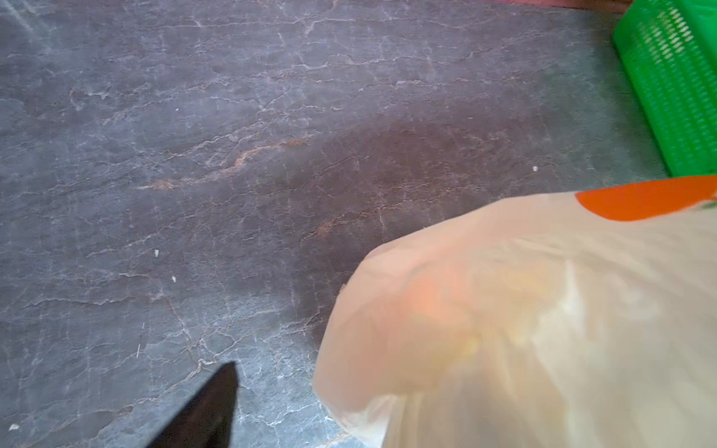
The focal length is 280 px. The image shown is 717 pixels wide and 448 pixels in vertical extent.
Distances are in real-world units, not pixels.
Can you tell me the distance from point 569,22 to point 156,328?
0.678 m

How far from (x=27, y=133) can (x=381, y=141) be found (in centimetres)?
36.4

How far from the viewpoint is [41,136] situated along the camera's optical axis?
26.5cm

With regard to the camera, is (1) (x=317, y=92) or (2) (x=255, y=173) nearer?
(2) (x=255, y=173)

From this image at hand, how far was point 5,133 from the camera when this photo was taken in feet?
0.849

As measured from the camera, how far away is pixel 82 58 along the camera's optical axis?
0.297m

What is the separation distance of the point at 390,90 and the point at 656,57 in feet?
1.190

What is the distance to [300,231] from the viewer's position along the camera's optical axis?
0.285 meters

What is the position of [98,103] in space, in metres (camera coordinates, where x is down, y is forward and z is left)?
(-0.120, 0.285, 0.278)

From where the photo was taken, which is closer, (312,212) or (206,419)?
(206,419)

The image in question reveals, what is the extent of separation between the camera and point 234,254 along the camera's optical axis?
0.875 feet

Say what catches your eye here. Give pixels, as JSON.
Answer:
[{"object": "bag", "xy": [532, 335]}]

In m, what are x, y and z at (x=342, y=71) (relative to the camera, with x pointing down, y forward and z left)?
(-0.183, 0.357, 0.021)

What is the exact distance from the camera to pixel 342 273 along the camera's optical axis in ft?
0.920

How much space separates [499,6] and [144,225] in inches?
22.23

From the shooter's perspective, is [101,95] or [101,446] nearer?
[101,446]

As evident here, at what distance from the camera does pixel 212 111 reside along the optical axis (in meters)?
0.307

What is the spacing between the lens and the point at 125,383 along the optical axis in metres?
0.222
